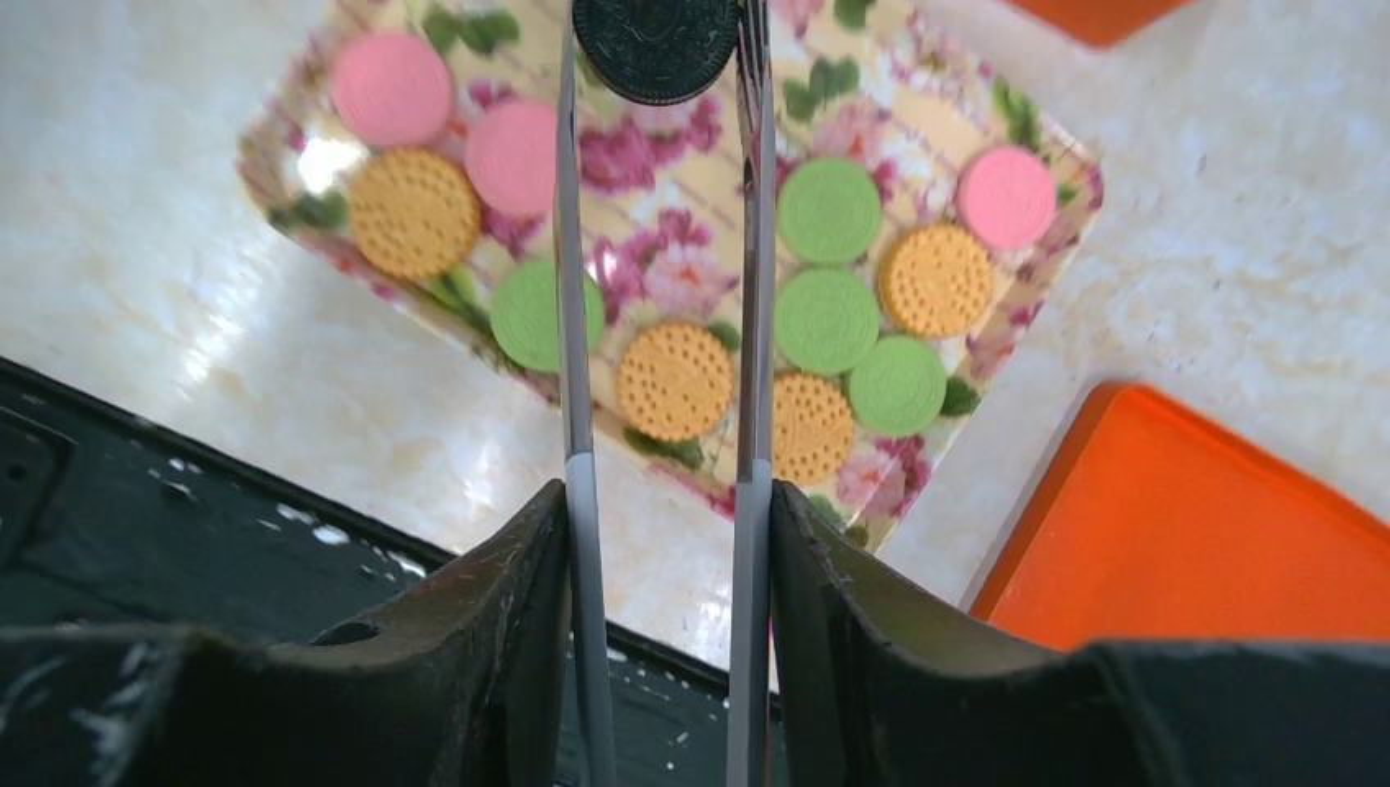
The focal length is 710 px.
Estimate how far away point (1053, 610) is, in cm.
33.0
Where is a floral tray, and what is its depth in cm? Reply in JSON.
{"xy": [895, 102], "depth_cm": 29.9}
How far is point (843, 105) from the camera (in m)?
0.296
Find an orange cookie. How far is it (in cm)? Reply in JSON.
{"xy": [672, 368], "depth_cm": 28.4}
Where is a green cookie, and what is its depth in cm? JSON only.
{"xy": [895, 389], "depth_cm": 30.1}
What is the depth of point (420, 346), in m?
0.286
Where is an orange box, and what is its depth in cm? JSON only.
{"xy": [1179, 540], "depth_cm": 33.5}
